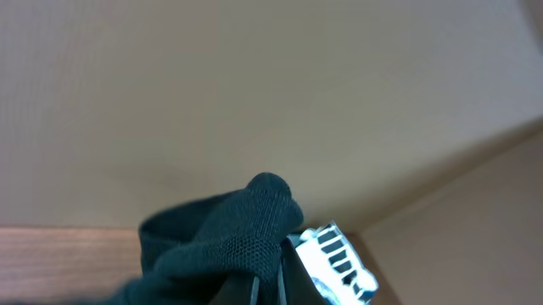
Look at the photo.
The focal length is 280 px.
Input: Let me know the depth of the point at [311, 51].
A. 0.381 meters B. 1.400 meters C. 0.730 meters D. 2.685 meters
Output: A. 0.381 meters
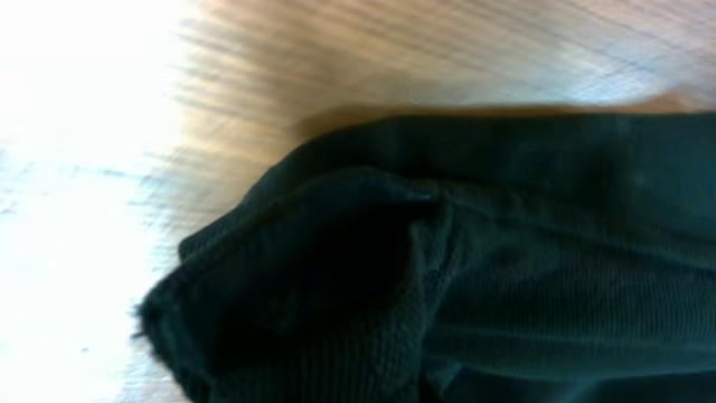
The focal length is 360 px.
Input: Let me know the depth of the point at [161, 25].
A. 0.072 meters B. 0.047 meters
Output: A. 0.072 meters
